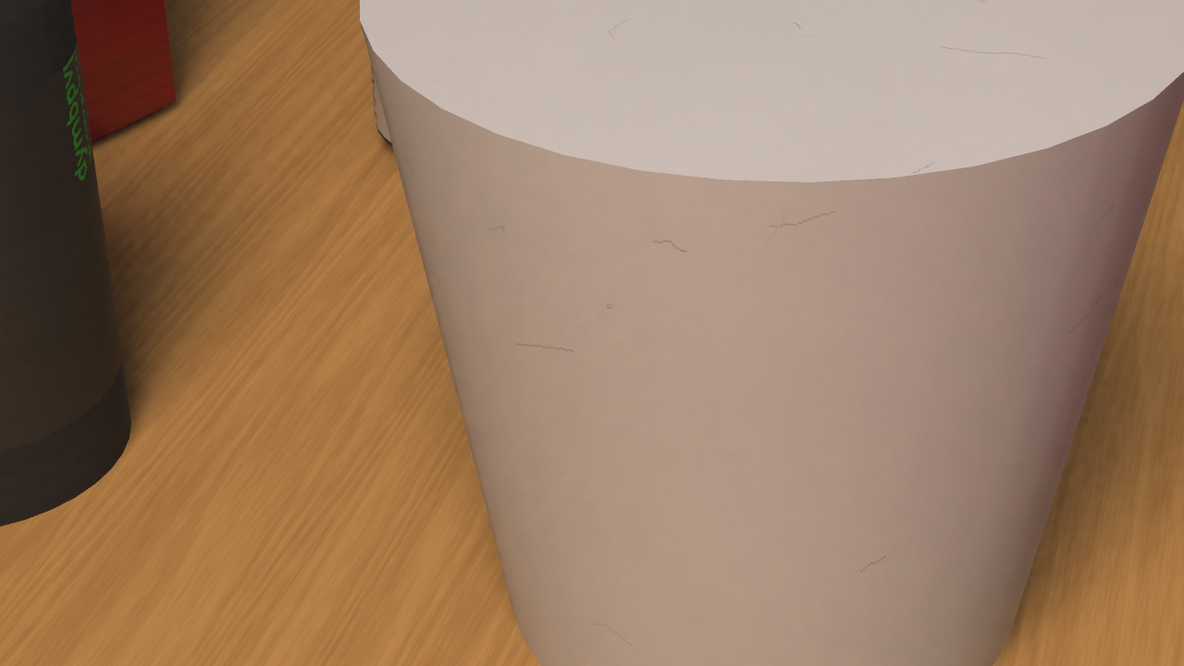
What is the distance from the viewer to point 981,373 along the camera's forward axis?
31.2cm

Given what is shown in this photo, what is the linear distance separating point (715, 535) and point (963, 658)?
55mm

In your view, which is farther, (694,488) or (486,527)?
(486,527)

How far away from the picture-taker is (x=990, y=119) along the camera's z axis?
0.973ft

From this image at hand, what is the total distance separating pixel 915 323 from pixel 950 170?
0.079 ft

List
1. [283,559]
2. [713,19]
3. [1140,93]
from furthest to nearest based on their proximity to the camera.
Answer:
1. [283,559]
2. [713,19]
3. [1140,93]

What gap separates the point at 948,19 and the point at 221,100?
0.864ft

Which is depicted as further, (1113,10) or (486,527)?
(486,527)

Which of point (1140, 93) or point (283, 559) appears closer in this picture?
point (1140, 93)

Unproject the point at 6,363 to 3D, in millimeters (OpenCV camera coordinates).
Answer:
(-98, 5, 392)

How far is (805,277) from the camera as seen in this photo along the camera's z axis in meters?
0.293

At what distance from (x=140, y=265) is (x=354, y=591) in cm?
12.1

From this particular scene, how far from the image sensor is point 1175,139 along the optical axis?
52.4 cm

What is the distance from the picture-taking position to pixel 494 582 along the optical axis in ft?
1.284

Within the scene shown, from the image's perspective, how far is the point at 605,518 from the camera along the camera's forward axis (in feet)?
1.088

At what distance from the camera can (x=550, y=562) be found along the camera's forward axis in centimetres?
34.8

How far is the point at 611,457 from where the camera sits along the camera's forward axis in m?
0.322

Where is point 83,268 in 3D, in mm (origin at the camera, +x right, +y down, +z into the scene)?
(-87, -11, 400)

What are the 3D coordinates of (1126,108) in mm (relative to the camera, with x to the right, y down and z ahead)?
(68, -29, 299)

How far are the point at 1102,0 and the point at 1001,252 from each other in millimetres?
50

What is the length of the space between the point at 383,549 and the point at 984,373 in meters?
0.128

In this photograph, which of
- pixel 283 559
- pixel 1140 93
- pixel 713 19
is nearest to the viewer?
pixel 1140 93

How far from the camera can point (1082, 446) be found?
1.385 feet
